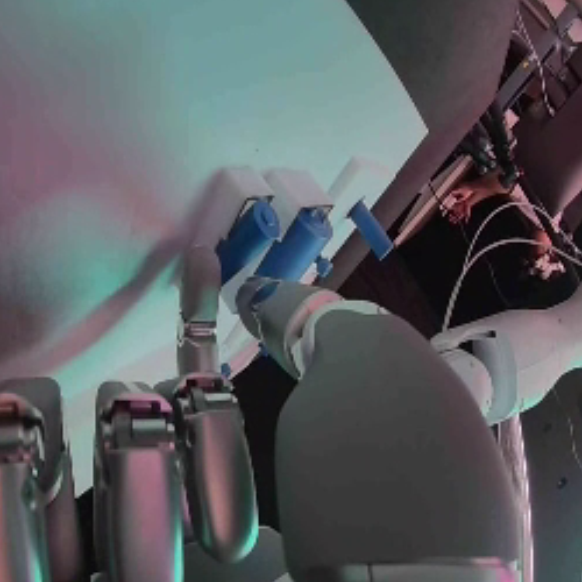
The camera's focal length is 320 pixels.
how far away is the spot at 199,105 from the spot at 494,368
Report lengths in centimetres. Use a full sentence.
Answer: The spot at 199,105 lies at a distance from the spot at 494,368 of about 38.2 cm.
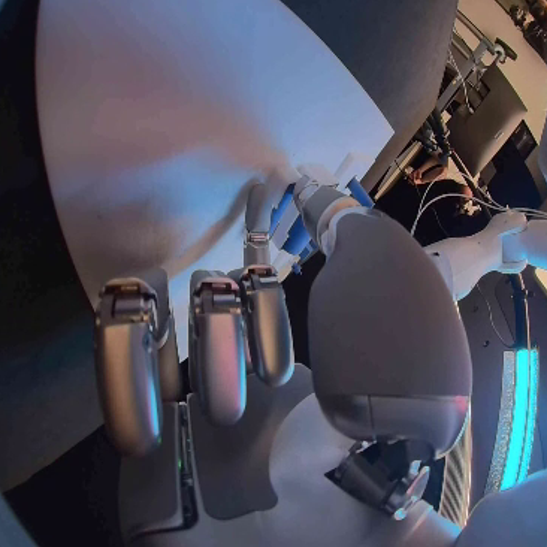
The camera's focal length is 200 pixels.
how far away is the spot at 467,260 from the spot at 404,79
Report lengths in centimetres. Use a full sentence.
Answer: The spot at 467,260 lies at a distance from the spot at 404,79 of about 32.1 cm.
